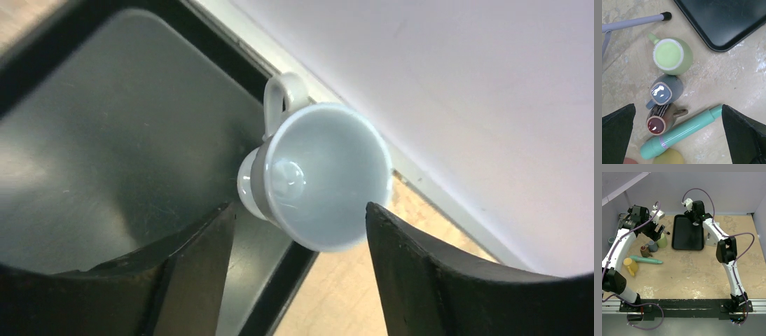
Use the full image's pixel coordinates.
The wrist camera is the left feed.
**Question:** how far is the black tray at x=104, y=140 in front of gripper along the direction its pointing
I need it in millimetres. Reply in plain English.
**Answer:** The black tray at x=104, y=140: 75 mm.

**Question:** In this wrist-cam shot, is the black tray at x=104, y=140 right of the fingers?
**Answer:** No

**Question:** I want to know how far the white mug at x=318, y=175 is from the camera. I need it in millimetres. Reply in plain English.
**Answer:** Looks like 223 mm.

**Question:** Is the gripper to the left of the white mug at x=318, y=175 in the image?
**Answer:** Yes

